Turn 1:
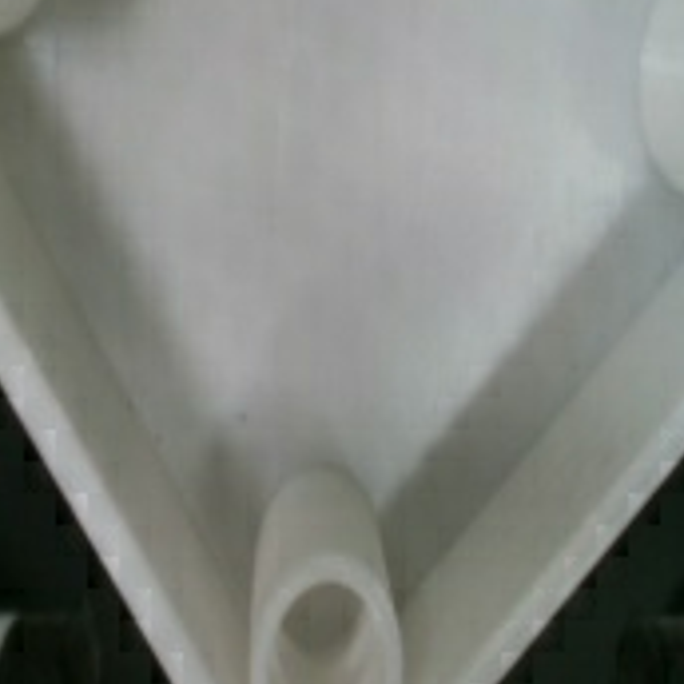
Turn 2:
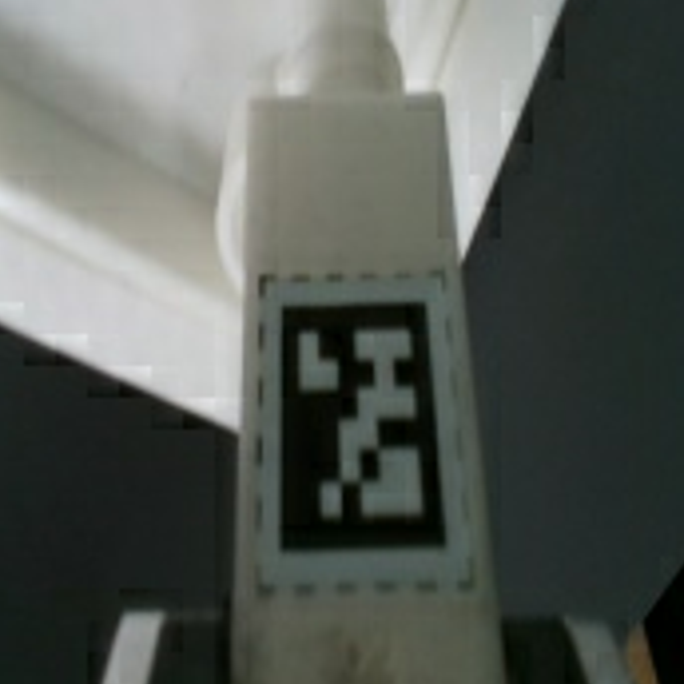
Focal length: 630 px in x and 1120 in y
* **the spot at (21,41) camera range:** 16.9 centimetres
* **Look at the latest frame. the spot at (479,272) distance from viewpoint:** 20.7 centimetres
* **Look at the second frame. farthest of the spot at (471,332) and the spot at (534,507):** the spot at (534,507)
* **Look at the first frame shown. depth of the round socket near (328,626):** 16.5 centimetres
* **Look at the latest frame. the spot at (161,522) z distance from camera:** 24.6 centimetres
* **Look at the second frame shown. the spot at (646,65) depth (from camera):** 18.2 centimetres
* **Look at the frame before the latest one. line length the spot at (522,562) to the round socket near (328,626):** 5.0 centimetres
